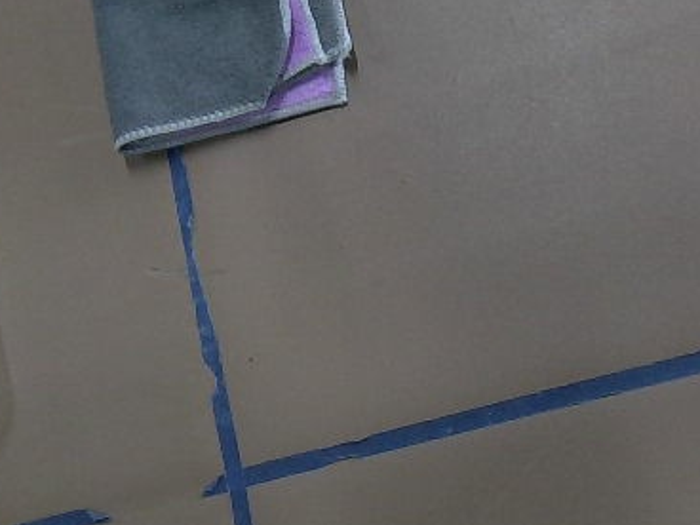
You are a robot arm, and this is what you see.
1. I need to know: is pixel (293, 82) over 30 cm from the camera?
Yep.
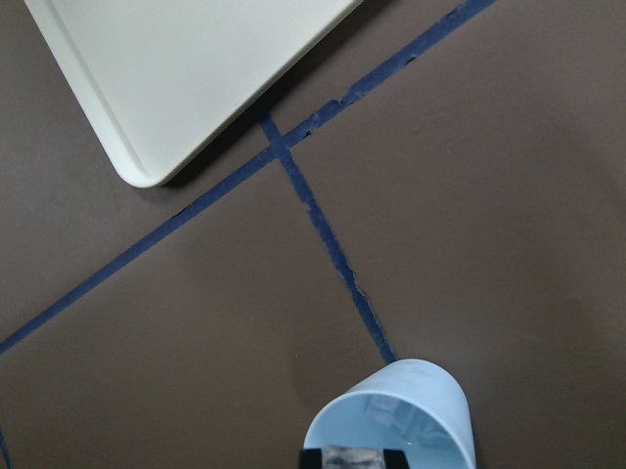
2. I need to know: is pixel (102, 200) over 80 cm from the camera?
Nope.
